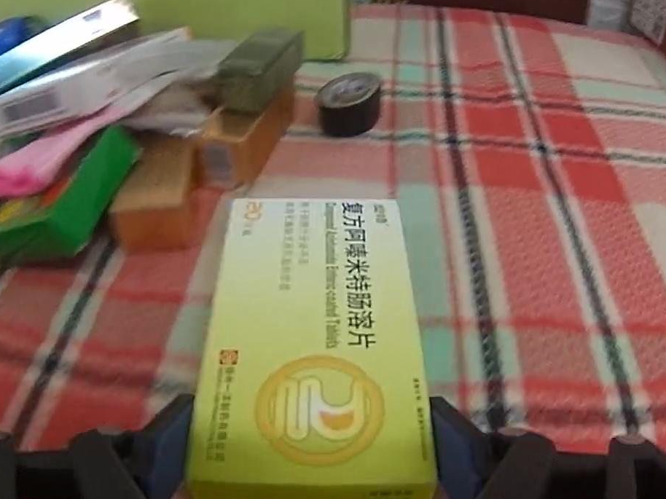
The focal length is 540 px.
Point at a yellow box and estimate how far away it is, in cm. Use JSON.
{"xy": [315, 357], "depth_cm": 14.3}
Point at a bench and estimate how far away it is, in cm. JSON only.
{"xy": [599, 240], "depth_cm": 22.2}
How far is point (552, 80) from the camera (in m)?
0.325
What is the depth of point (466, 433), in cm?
11.0
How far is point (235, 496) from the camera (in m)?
0.123
